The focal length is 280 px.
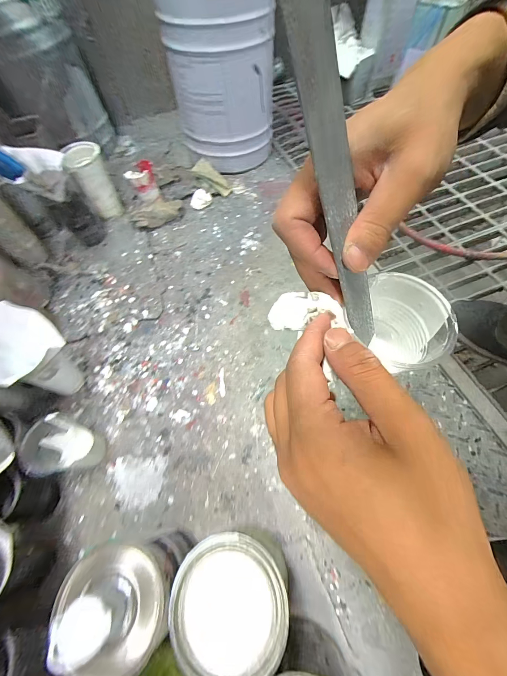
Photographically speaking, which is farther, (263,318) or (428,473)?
(263,318)

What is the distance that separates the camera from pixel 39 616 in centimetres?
33.2

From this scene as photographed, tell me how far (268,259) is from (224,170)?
0.35m

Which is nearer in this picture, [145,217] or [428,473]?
[428,473]

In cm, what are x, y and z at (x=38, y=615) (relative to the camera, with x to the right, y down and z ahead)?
(-25.6, 33.1, 33.2)

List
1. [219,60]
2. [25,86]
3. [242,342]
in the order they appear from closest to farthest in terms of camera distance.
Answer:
[242,342] → [219,60] → [25,86]

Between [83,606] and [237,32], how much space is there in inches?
35.54

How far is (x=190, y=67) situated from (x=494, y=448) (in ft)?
3.04

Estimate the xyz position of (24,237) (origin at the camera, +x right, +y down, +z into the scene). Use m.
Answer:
(-0.500, -0.220, 0.608)

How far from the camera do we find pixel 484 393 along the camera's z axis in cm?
46.2

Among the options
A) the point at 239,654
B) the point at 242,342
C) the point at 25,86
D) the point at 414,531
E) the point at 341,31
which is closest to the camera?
the point at 414,531

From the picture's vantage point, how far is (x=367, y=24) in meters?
0.93

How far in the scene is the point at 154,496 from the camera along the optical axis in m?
0.42

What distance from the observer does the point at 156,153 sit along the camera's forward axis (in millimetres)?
889

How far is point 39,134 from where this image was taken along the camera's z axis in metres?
0.61

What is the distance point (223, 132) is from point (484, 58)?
2.273 ft

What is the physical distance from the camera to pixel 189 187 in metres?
0.77

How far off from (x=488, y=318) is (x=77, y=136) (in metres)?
1.07

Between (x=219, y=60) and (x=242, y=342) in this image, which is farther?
(x=219, y=60)

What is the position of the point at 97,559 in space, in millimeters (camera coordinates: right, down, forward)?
(-147, 208, 262)

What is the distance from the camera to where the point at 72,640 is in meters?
0.20

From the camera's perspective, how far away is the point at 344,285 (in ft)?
0.59

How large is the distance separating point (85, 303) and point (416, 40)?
1.03 m
